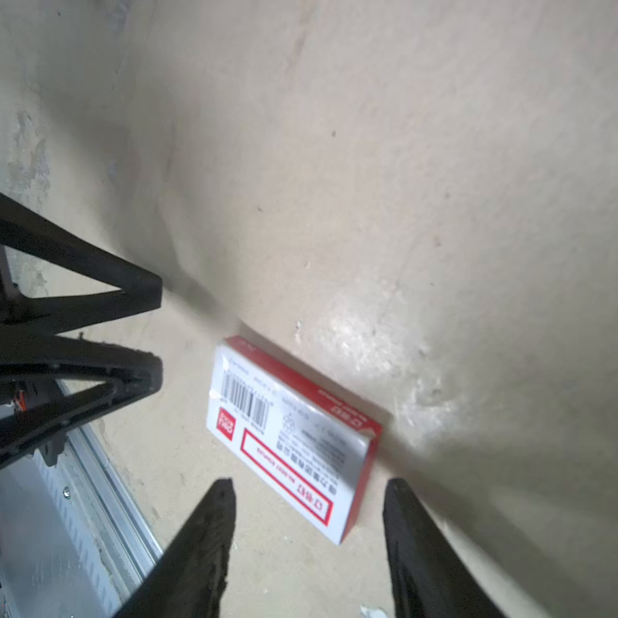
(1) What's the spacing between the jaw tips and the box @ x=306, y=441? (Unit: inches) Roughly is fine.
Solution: 1
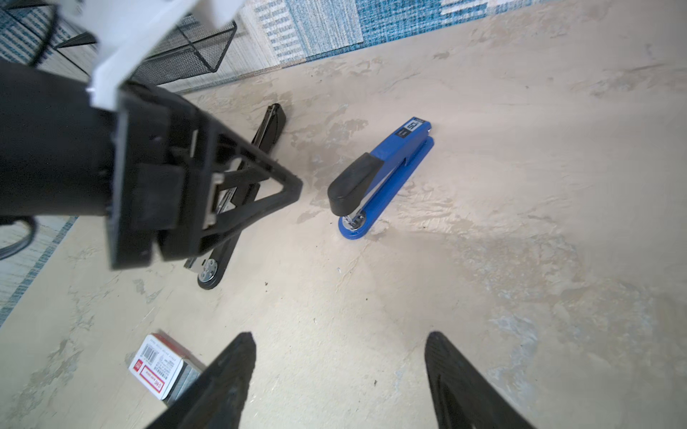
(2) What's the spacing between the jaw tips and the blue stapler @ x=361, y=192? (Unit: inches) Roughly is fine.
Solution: 6
